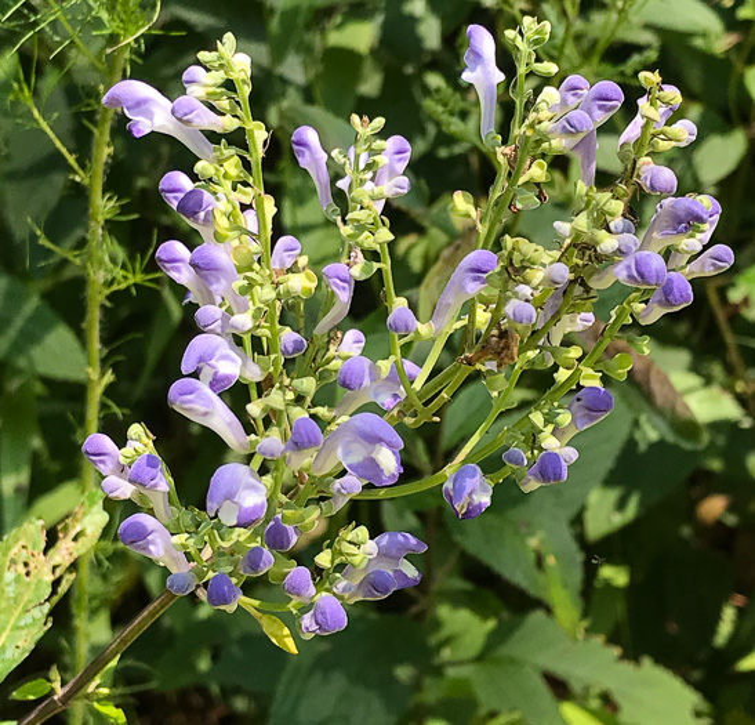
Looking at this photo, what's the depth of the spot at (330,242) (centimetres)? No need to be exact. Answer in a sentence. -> From the viewpoint of this photo, the spot at (330,242) is 35 cm away.
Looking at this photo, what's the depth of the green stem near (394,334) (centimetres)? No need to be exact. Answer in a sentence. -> From the viewpoint of this photo, the green stem near (394,334) is 23 cm away.
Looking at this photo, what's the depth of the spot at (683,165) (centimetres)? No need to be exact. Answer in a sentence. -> From the viewpoint of this photo, the spot at (683,165) is 41 cm away.
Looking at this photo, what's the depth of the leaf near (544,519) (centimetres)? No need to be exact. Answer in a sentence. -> From the viewpoint of this photo, the leaf near (544,519) is 35 cm away.
